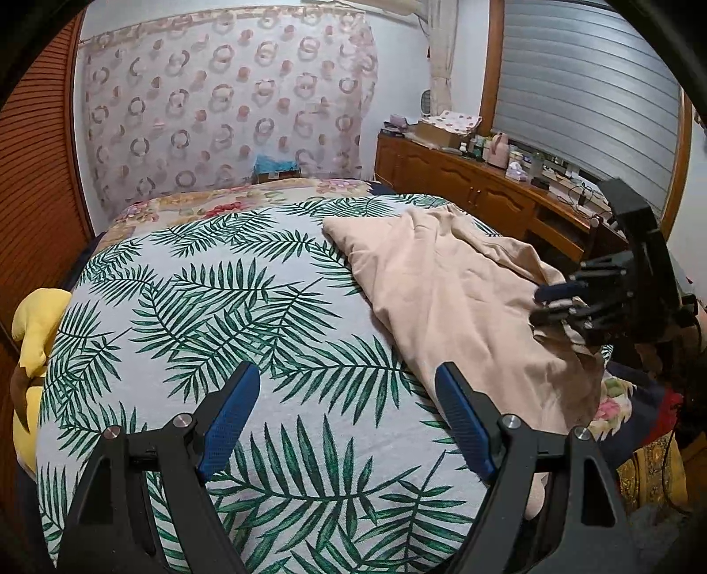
(1) the spot at pixel x=300, y=451 further than 0.07 meters from cam
Write 1 for yes and 0 for no.
Solution: 1
(2) Check whether the distance from the camera to the leaf-print bedspread @ x=199, y=309 is below 0.13 meters. Write 1 for yes and 0 for no.
Solution: 0
(3) Please tell me the depth of the beige garment @ x=464, y=300 as seen from the camera. Answer in meters.
Solution: approx. 0.257 meters
(4) Work out how far the spot at pixel x=572, y=279 is from the camera's viewpoint. Answer in meters.
Solution: approx. 0.216 meters
(5) Tell me the distance from the viewpoint to the spot at pixel x=252, y=471. Answer in meters.
Solution: approx. 0.135 meters
(6) How much more depth does the spot at pixel x=216, y=87 have than the spot at pixel x=172, y=393? Answer in meters.
Solution: approx. 1.134 meters
(7) Which is closer to where the photo was taken from, the spot at pixel x=357, y=402 or the spot at pixel x=155, y=118?
Solution: the spot at pixel x=357, y=402
